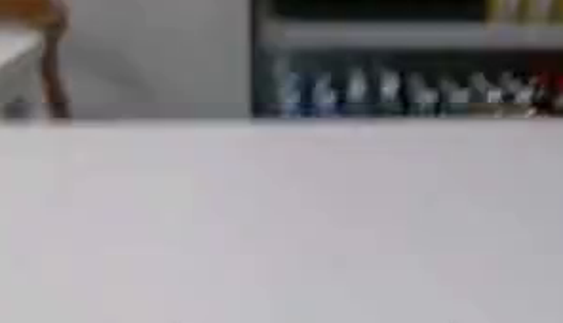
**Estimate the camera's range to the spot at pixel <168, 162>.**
52.2 cm.

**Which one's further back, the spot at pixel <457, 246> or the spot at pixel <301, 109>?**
The spot at pixel <301, 109>, it's more distant.

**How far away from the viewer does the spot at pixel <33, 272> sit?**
Around 37.4 cm.

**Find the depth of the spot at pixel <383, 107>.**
134.2 cm.

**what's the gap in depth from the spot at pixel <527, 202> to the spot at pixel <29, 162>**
My estimate is 7.3 cm.

